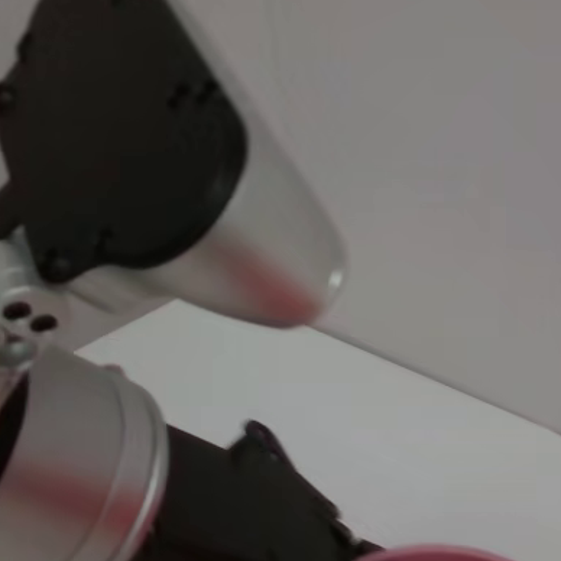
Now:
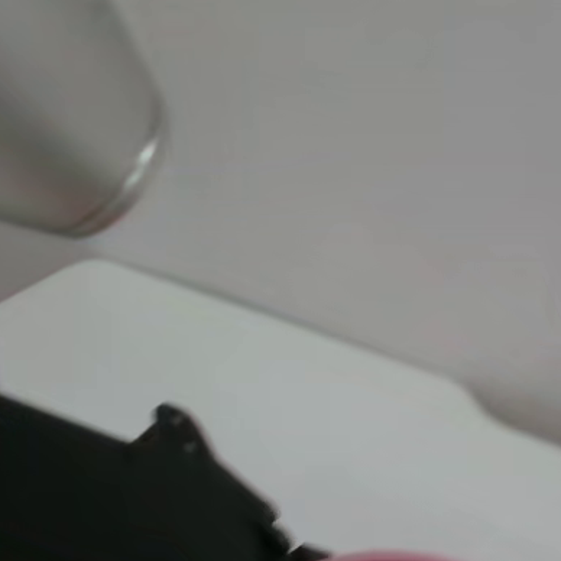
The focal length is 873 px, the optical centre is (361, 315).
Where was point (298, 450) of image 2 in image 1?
[400, 501]
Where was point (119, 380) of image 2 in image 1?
[229, 417]
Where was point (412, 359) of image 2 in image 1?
[511, 418]
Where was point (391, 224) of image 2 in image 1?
[502, 289]
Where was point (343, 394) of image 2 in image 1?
[442, 447]
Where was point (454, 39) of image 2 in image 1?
out of view
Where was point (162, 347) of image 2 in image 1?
[269, 387]
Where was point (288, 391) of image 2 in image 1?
[389, 440]
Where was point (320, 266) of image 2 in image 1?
[426, 322]
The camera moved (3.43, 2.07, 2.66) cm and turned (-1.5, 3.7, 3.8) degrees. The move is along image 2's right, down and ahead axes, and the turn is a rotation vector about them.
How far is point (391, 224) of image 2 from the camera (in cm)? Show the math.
Match in image 1: (502, 289)
Lens distortion: small
Without the rotation = (502, 289) rotated by (1.5, -3.7, -3.8) degrees = (442, 259)
Disparity in x = 442 - 391 = 51 px
Pixels from centre = 442 - 361 = 81 px
Depth = (focal length × move right - pixels from centre × move ahead) / disparity = (873 × 3.43 - 81 × 2.66) / 51 = (2994.39 - 215.46) / 51 = 2778.93 / 51 = 54.5 cm
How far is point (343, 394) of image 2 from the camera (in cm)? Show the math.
Match in image 1: (442, 447)
Lens distortion: small
Without the rotation = (442, 447) rotated by (1.5, -3.7, -3.8) degrees = (393, 419)
Disparity in x = 393 - 343 = 50 px
Pixels from centre = 393 - 361 = 32 px
Depth = (focal length × move right - pixels from centre × move ahead) / disparity = (873 × 3.43 - 32 × 2.66) / 50 = (2994.39 - 85.12) / 50 = 2909.27 / 50 = 58.2 cm
